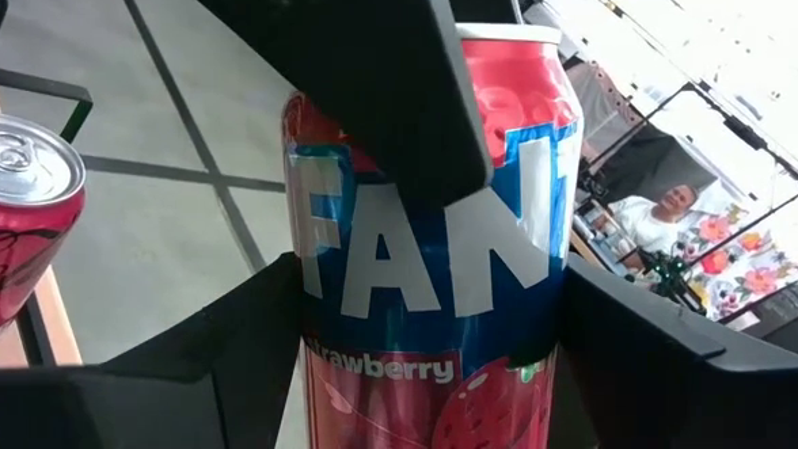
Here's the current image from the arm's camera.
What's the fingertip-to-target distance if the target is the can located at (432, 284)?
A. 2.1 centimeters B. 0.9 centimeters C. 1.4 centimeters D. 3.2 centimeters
D. 3.2 centimeters

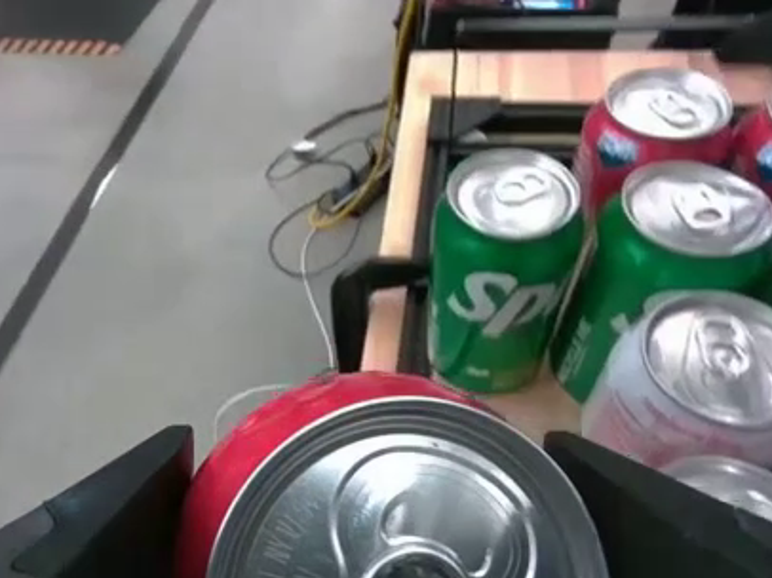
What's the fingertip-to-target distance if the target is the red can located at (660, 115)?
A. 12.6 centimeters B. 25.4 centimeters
B. 25.4 centimeters

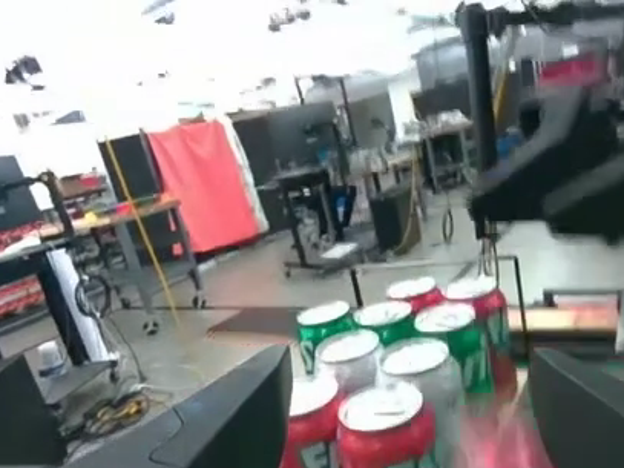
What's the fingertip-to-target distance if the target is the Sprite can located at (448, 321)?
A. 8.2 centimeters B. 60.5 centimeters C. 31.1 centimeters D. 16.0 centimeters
C. 31.1 centimeters

